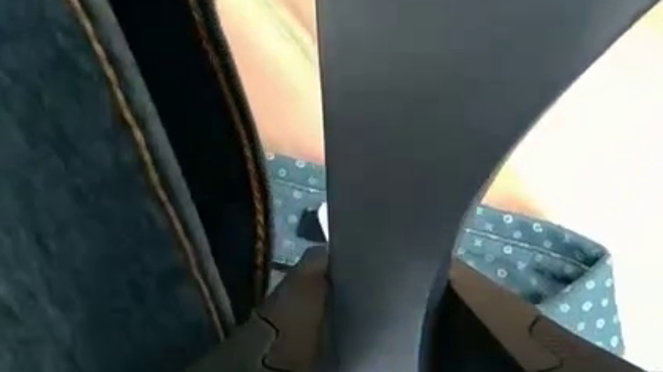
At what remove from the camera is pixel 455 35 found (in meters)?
0.066

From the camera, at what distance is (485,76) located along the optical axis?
0.068 metres

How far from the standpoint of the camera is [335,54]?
0.227 feet

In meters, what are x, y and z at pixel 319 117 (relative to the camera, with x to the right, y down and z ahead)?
(-0.005, -0.027, 0.202)

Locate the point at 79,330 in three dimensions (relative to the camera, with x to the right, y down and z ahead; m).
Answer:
(-0.041, 0.023, 0.083)

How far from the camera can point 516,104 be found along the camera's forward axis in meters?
0.069

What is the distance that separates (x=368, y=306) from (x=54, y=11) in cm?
6.5

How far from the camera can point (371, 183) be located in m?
0.075

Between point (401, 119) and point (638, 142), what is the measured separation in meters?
0.176

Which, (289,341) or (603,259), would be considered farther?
(603,259)

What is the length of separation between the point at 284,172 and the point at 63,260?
115mm

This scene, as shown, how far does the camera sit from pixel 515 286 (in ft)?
0.638

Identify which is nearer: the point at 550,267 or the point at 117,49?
the point at 117,49

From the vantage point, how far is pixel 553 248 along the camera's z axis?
0.647ft

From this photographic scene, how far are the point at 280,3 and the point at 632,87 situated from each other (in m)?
0.146

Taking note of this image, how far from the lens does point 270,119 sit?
20.2cm

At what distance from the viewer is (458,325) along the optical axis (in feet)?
0.258

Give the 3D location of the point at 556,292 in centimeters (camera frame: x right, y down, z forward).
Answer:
(8.6, 4.1, 19.4)

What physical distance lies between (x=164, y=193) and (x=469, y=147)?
4.6 cm
